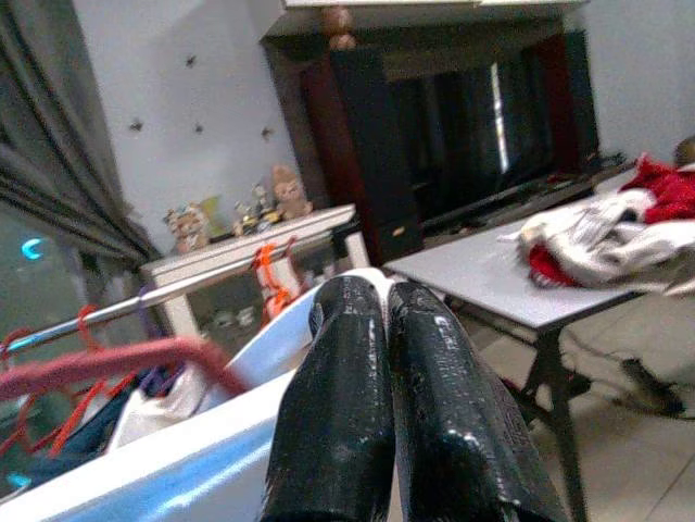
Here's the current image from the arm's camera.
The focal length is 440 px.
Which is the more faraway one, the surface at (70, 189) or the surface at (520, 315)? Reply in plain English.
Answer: For the surface at (70, 189) versus the surface at (520, 315), the deeper object is the surface at (70, 189).
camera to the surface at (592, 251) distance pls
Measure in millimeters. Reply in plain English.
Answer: Relative to the camera, the surface at (592, 251) sits at a depth of 721 millimetres.
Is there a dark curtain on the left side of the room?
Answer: Yes, there is.
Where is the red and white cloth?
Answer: The red and white cloth is on the table.
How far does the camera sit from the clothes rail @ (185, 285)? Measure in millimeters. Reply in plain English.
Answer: The scene depth at the clothes rail @ (185, 285) is 587 millimetres.
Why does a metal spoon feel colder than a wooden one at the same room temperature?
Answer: Metal conducts heat away from your hand faster than wood does.
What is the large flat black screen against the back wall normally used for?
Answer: Watching shows and videos
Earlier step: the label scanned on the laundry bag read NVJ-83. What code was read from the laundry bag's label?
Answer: NVJ-83
